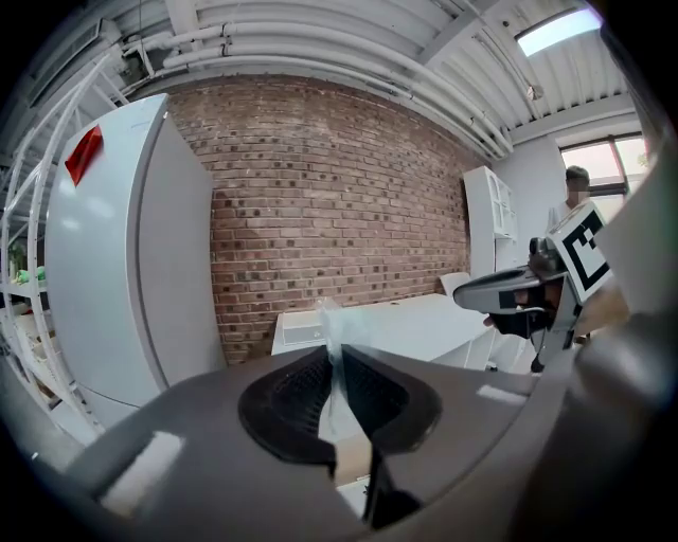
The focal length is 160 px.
**Question:** How far would I have to move to get from the surface at x=426, y=221 to the surface at x=483, y=224 in a straight line (centimetres)?
**Answer:** approximately 67.4 cm

**Question:** What depth does the camera see the surface at x=433, y=230 at (centimetres)?
**Answer:** approximately 124.5 cm

**Question:** Please verify whether the lens is less than 40 cm from the surface at x=222, y=236. Write 1 for yes and 0 for no.
**Answer:** 0

